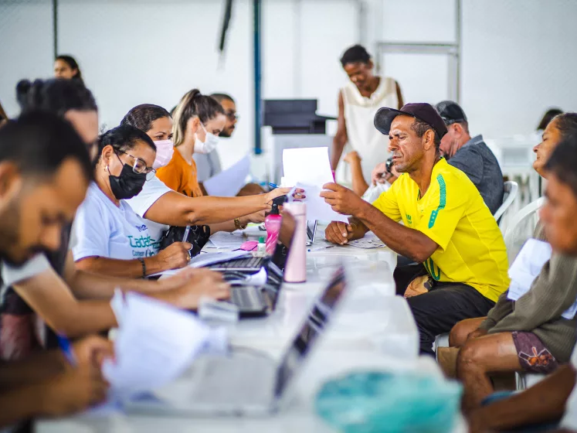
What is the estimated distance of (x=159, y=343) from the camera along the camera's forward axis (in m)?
1.00

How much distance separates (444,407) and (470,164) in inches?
97.8

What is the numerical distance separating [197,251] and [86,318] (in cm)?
117

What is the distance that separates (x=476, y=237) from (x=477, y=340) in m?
0.69

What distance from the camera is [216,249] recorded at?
8.24 feet

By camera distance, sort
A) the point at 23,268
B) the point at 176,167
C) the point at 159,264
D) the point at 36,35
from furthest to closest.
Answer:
the point at 36,35 → the point at 176,167 → the point at 159,264 → the point at 23,268

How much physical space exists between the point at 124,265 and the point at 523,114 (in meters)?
7.09

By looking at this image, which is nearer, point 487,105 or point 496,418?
point 496,418

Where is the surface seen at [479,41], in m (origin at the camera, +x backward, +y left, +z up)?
(-7.87, -2.51, 2.30)

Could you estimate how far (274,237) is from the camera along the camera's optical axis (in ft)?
7.28

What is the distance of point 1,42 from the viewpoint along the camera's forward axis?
7.51 metres

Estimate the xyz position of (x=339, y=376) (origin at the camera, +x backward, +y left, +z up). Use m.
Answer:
(-1.03, -0.09, -0.28)

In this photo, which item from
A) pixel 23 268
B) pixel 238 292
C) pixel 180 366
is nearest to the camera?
pixel 180 366

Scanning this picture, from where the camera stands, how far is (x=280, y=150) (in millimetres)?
4301

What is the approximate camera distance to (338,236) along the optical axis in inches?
105

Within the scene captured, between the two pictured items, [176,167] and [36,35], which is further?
[36,35]

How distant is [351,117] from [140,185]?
2991mm

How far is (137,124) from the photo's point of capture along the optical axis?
281 centimetres

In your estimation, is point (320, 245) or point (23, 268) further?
point (320, 245)

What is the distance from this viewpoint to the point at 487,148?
3.25 meters

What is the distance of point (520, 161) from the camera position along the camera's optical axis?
6500mm

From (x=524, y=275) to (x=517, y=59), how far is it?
6806 mm

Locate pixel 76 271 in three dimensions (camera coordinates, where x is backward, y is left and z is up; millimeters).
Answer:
(-1752, 620, -159)
